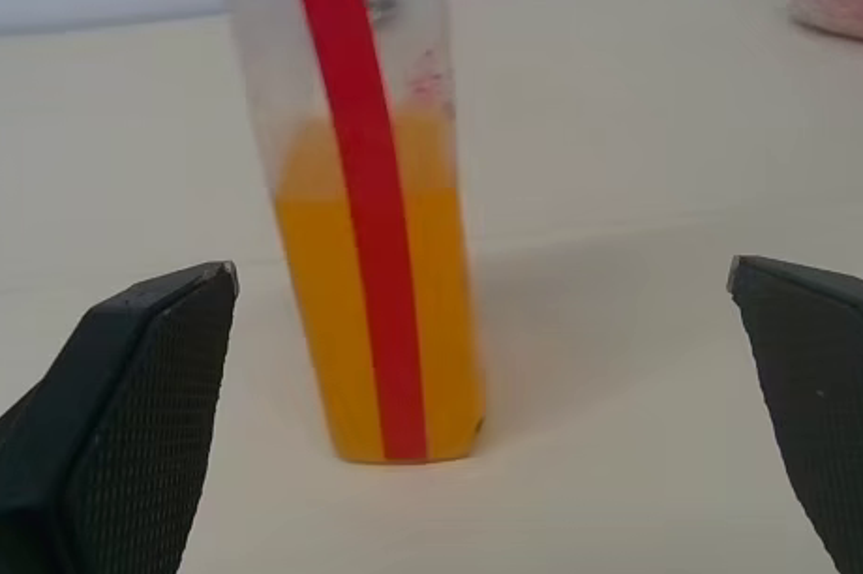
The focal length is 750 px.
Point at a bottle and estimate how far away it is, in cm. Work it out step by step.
Location: (361, 145)
Edges: (252, 123), (454, 105)
Apparent size = √((454 − 252)² + (123 − 105)²) = 203 px
Actual size ≈ 4.1 cm
Depth = focal length × actual size / apparent size = 750 × 4.1 / 203 = 15.1 cm
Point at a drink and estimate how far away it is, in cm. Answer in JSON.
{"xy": [379, 293], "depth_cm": 17.0}
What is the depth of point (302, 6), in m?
0.139
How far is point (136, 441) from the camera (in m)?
0.069
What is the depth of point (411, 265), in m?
0.167
